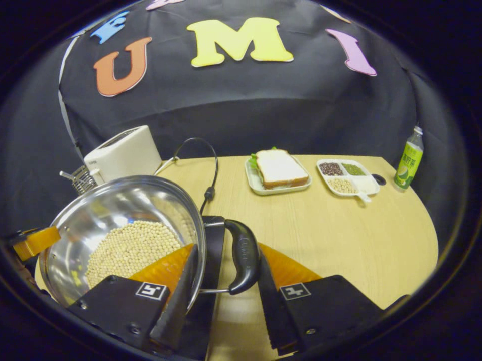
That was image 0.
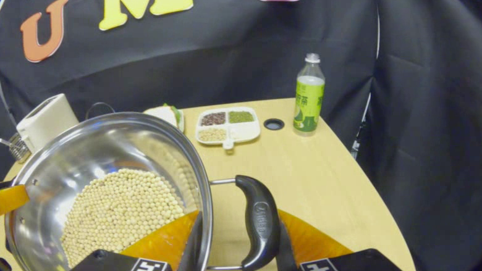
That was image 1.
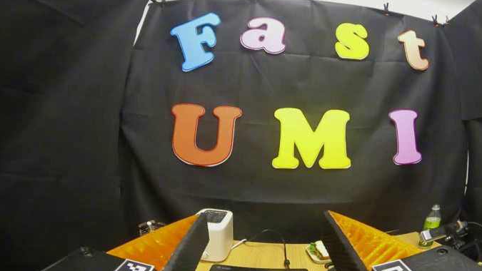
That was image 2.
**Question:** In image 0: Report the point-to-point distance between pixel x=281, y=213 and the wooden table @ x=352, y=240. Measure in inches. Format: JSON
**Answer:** {"value_in": 6}

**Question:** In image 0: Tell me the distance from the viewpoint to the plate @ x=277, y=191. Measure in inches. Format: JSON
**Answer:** {"value_in": 14}

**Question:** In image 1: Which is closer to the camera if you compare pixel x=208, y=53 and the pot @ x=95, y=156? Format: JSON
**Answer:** {"value": "pot @ x=95, y=156"}

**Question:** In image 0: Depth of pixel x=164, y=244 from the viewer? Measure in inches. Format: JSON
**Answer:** {"value_in": 8}

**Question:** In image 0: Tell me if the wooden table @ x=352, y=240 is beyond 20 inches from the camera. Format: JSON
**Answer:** {"value": false}

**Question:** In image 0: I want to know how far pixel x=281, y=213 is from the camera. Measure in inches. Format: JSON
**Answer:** {"value_in": 12}

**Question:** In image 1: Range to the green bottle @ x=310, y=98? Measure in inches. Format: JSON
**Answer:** {"value_in": 16}

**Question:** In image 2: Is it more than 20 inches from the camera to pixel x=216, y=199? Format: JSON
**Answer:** {"value": true}

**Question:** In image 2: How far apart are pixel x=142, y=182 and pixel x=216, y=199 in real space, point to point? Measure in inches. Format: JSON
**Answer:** {"value_in": 15}

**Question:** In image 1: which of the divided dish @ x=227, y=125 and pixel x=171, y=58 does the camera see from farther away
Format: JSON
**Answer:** {"value": "pixel x=171, y=58"}

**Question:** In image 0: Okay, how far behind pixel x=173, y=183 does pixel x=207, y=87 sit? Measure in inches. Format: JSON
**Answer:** {"value_in": 12}

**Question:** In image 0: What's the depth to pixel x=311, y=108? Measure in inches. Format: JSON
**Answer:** {"value_in": 21}

